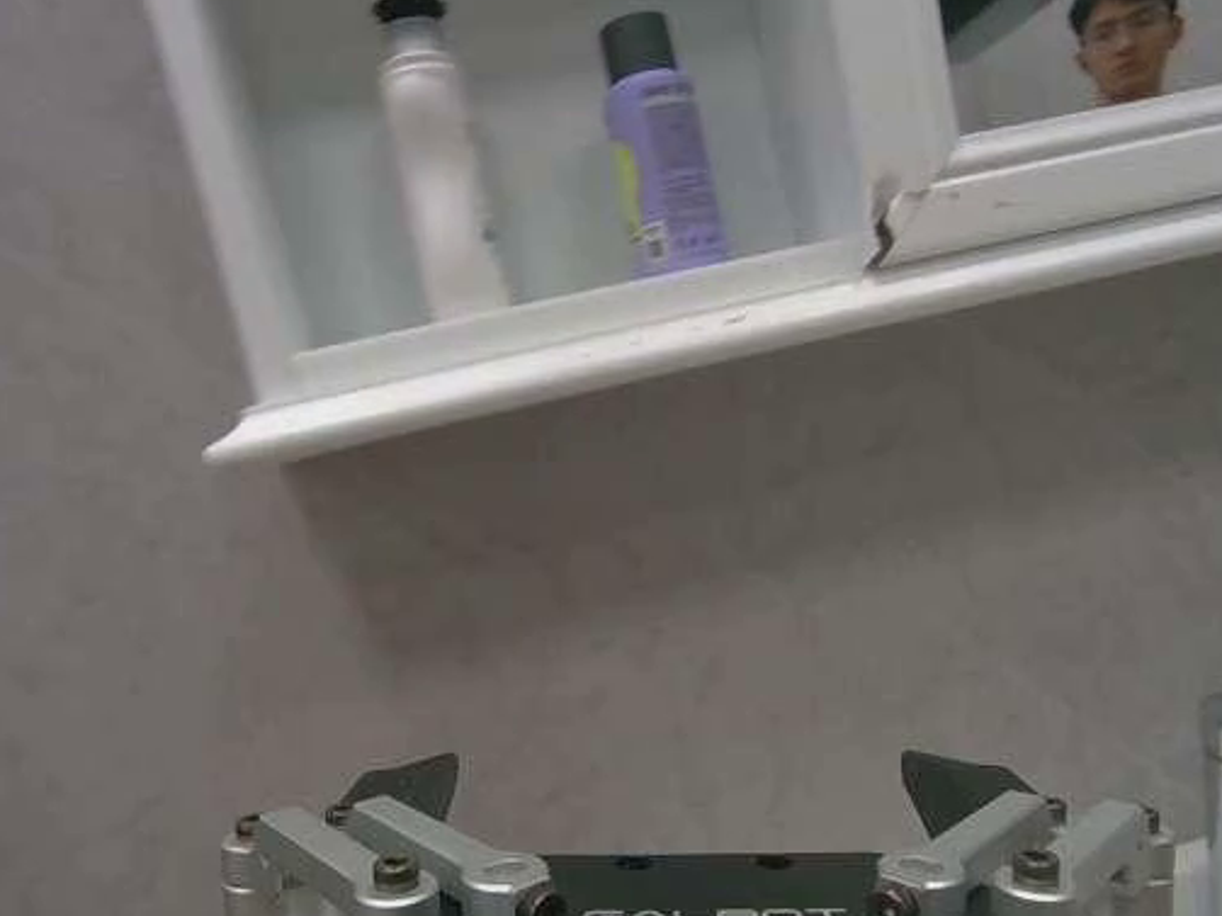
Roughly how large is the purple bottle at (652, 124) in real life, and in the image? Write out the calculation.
Actual size ≈ 12.1 cm
Edges: (629, 15), (683, 269)
Apparent size = √((683 − 629)² + (269 − 15)²) = 260 px
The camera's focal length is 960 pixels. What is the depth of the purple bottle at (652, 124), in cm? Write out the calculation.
Distance from the camera = focal length × actual size / apparent size = 960 × 12.1 / 260 = 44.7 cm
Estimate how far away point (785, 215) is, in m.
0.523
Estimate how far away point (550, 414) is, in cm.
52.2
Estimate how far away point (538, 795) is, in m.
0.549
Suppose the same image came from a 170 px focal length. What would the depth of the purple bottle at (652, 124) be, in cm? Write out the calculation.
Distance from the camera = focal length × actual size / apparent size = 170 × 12.1 / 260 = 7.9 cm
